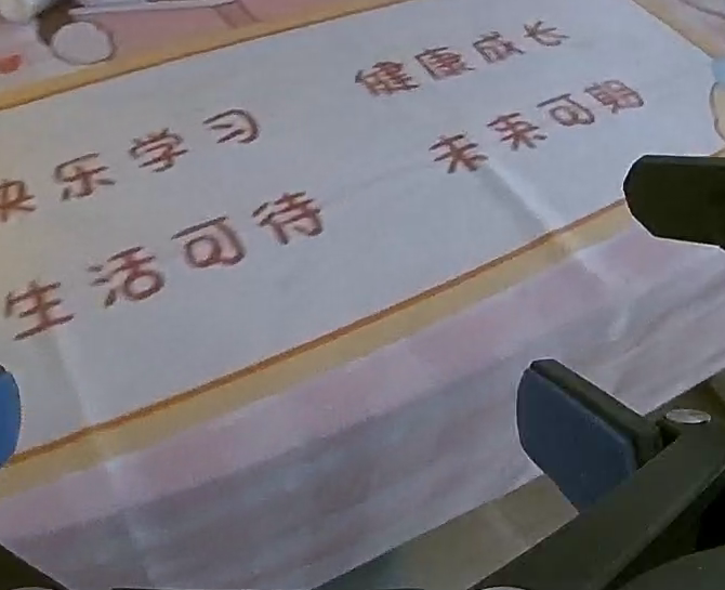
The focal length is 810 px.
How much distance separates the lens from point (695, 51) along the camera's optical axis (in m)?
0.451

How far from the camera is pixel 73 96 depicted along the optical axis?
1.214ft

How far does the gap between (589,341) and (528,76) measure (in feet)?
0.536

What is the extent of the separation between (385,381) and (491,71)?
205 millimetres

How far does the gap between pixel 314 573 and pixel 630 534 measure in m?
0.269

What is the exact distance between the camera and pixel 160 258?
0.311 m

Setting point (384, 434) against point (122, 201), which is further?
point (122, 201)

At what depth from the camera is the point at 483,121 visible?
0.385 m

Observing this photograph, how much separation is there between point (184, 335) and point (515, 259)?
137 mm

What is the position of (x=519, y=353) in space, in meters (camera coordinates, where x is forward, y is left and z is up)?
(0.302, -0.059, -0.023)

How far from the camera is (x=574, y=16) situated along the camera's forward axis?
0.461m

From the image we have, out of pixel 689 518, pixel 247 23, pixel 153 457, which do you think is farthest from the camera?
pixel 247 23

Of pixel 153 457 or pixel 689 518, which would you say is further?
pixel 153 457

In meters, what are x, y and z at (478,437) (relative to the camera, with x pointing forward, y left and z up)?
(0.317, -0.047, -0.057)

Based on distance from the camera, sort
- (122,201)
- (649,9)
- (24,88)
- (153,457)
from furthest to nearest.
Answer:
(649,9) → (24,88) → (122,201) → (153,457)

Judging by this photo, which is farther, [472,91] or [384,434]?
[472,91]

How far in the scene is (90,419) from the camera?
262mm

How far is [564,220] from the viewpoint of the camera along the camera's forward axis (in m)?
0.346

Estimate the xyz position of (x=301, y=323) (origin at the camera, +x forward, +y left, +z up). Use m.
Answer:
(0.299, 0.022, -0.010)

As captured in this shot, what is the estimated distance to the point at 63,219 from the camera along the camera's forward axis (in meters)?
0.319

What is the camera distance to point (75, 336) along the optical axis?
28.3 centimetres

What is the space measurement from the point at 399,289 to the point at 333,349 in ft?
0.126

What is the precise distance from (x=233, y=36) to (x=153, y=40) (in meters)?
0.044
